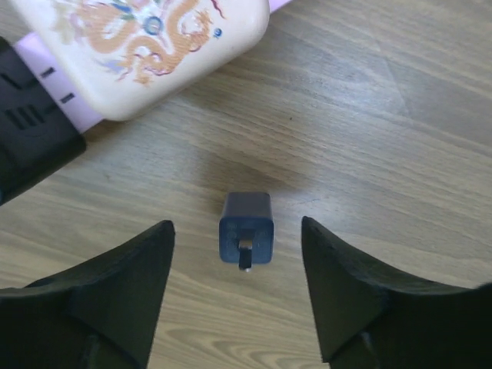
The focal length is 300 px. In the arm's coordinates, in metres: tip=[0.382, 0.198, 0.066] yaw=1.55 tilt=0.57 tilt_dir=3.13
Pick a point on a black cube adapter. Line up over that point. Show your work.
Black cube adapter: at (247, 222)
Where the gripper would land: (237, 224)
Offset right in the picture ≈ 0.005 m
Offset up in the picture ≈ 0.001 m
Picture right, in the arm's axes = (cos(yaw), sin(yaw)) = (cos(1.55), sin(1.55)) = (0.021, 1.000)
Picture up, in the arm's axes = (-sin(yaw), cos(yaw)) = (-1.000, 0.021)
Move = offset right * picture right + offset up * picture up = 0.005 * (0.021, 1.000) + 0.001 * (-1.000, 0.021) = (-0.001, 0.005) m
Goal = tip + move = (0.382, 0.198) + (-0.001, 0.005) = (0.381, 0.203) m
Distance to move = sqrt((-0.001)^2 + 0.005^2) = 0.005 m
Already lined up (within 0.02 m)? 0.005 < 0.02, so yes
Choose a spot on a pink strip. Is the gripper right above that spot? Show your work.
Pink strip: at (31, 49)
Where the gripper would land: (237, 224)
Offset right in the picture ≈ -0.083 m
Offset up in the picture ≈ 0.081 m
Picture right, in the arm's axes = (cos(yaw), sin(yaw)) = (cos(1.55), sin(1.55)) = (0.021, 1.000)
Picture up, in the arm's axes = (-sin(yaw), cos(yaw)) = (-1.000, 0.021)
Move = offset right * picture right + offset up * picture up = -0.083 * (0.021, 1.000) + 0.081 * (-1.000, 0.021) = (-0.083, -0.081) m
Goal = tip + move = (0.382, 0.198) + (-0.083, -0.081) = (0.299, 0.117) m
Distance to move = sqrt((-0.083)^2 + (-0.081)^2) = 0.116 m
Lined up (within 0.02 m)? 0.116 >= 0.02, so no
